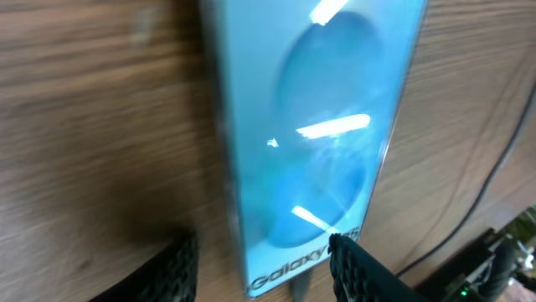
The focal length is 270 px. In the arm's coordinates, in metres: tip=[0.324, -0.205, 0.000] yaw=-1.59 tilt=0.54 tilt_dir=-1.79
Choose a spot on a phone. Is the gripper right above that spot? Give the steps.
Phone: at (313, 54)
Where the gripper would land: (256, 234)
Gap right in the picture: about 0.017 m
Gap up in the picture: about 0.062 m
Picture right, in the arm's axes = (cos(yaw), sin(yaw)) = (cos(-1.59), sin(-1.59)) = (-0.019, -1.000)
Picture up, in the arm's axes = (-sin(yaw), cos(yaw)) = (1.000, -0.019)
Move = gap right * picture right + gap up * picture up = 0.017 * (-0.019, -1.000) + 0.062 * (1.000, -0.019) = (0.062, -0.018) m
Target = tip + move = (0.324, -0.205) + (0.062, -0.018) = (0.386, -0.223) m
Length of the move = sqrt(0.062^2 + (-0.018)^2) = 0.065 m
Lined up (within 0.02 m)? 0.065 >= 0.02, so no
